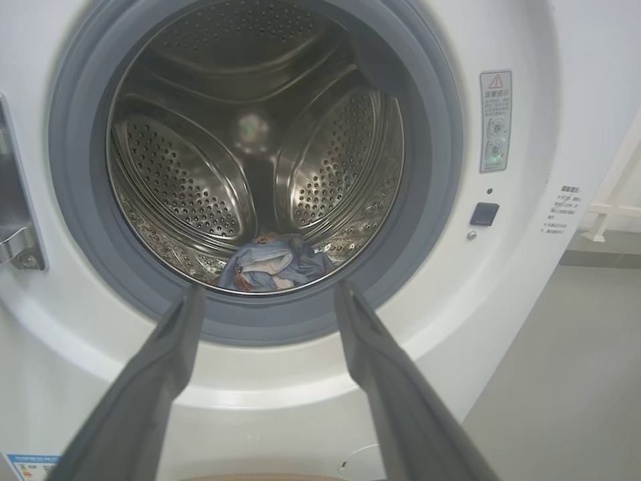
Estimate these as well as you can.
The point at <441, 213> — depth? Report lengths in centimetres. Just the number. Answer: 30
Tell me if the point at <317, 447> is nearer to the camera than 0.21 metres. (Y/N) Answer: N.
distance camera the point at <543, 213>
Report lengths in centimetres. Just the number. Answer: 31
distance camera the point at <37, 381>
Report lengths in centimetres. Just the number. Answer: 27
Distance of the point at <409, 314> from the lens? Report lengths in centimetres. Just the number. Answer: 36
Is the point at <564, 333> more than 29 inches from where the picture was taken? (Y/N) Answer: Y.
